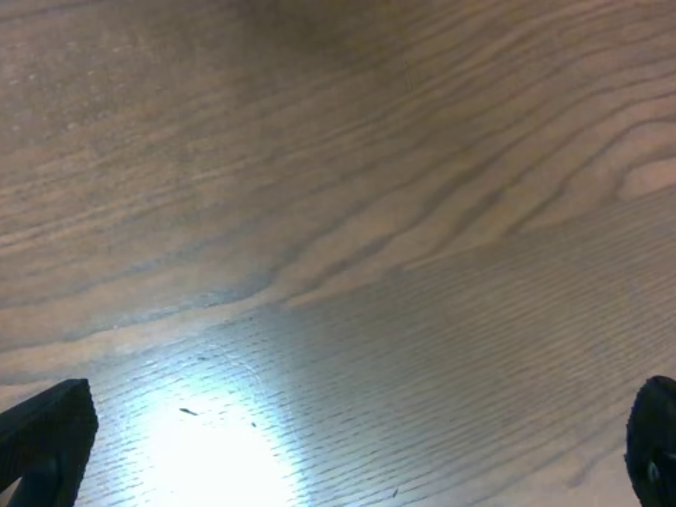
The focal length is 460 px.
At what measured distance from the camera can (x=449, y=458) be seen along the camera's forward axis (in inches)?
11.79

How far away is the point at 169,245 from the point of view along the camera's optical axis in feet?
0.838

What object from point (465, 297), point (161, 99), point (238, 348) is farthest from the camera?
point (465, 297)

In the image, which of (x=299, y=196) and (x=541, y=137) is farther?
(x=541, y=137)

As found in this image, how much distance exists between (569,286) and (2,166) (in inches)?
13.51

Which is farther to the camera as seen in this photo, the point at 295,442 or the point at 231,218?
the point at 295,442

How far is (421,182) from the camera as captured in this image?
10.86 inches

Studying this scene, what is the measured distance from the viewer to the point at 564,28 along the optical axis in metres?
0.280

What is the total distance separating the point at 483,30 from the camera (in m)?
0.272

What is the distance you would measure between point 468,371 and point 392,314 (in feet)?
0.207

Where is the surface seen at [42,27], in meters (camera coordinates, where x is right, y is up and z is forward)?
(-0.158, 0.121, 0.232)

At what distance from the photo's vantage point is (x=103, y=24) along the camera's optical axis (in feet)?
0.778

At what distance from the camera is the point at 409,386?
289 millimetres

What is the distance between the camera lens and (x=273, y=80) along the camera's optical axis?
0.838ft

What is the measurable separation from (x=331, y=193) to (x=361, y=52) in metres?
0.082

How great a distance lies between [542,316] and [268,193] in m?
0.190

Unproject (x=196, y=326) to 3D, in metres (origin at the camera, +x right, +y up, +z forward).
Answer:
(-0.083, -0.042, 0.263)

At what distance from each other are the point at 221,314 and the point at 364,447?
123 mm

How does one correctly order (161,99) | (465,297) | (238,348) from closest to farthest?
(161,99)
(238,348)
(465,297)

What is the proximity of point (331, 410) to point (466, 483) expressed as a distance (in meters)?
0.105

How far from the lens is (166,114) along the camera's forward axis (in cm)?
24.8

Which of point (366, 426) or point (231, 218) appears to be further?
point (366, 426)

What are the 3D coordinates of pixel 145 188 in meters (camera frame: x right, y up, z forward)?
(-0.108, 0.037, 0.250)
